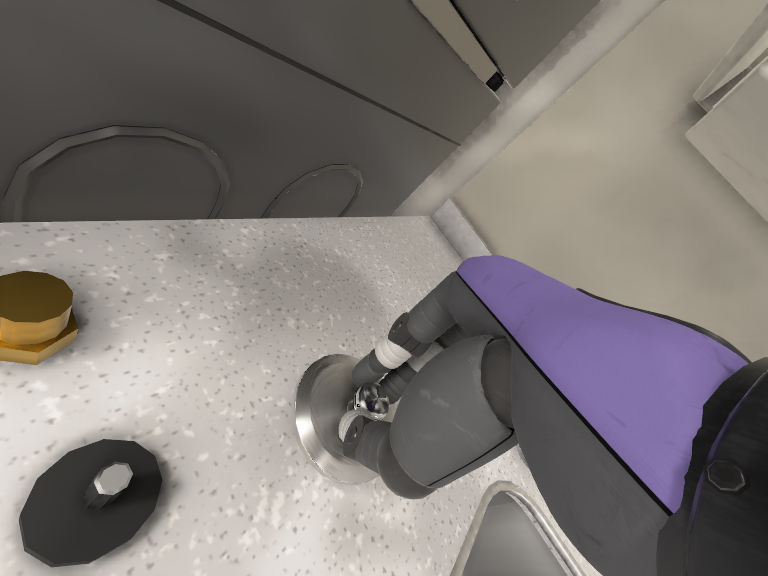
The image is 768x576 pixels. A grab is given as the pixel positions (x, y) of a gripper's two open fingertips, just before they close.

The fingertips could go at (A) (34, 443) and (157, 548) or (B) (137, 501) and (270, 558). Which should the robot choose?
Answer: A

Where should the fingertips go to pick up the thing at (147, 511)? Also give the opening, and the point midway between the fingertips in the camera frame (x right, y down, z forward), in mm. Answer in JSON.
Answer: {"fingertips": [[14, 455], [172, 532]], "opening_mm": 62, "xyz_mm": [-107, 78, 124]}

